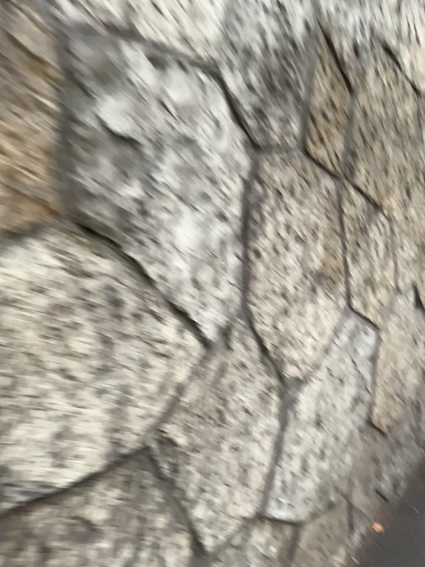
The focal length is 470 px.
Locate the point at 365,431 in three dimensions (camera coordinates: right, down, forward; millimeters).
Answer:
(526, 529, 1608)

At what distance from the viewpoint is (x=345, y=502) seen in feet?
5.12

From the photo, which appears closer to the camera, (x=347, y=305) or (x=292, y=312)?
(x=292, y=312)

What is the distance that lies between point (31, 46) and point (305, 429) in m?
1.11

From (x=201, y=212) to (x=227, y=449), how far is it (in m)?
0.51

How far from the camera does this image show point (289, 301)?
114cm

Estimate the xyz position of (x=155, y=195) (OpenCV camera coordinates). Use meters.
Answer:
(-0.09, -0.14, 0.77)

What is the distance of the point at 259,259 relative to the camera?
103 cm

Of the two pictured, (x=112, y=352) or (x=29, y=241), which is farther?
(x=112, y=352)

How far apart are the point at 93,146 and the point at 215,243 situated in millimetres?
315

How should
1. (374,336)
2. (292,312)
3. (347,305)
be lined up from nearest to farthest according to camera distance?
(292,312), (347,305), (374,336)

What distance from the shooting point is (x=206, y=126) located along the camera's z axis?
0.86 m

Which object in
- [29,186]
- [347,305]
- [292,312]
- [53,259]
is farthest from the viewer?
[347,305]

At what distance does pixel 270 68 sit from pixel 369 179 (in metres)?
0.58

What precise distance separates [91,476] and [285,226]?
67cm

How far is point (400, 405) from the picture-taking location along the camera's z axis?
1656 mm

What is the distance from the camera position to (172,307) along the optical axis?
827 mm

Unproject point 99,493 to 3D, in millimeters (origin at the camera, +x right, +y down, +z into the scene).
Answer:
(-181, 350, 760)

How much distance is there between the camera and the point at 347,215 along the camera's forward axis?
133cm

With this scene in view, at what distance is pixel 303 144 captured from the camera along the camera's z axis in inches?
44.0

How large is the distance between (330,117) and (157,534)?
3.38ft

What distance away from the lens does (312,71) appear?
1.11m

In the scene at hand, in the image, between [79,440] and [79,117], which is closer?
[79,117]
